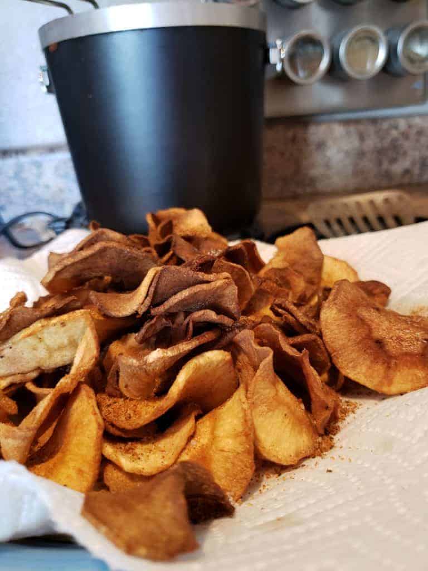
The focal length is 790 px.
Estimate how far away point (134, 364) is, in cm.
26.2
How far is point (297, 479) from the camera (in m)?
0.27
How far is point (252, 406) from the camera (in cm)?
26.7
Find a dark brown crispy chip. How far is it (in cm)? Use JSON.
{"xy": [157, 509], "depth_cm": 22.6}
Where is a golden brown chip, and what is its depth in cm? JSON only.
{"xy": [185, 388], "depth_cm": 26.6}
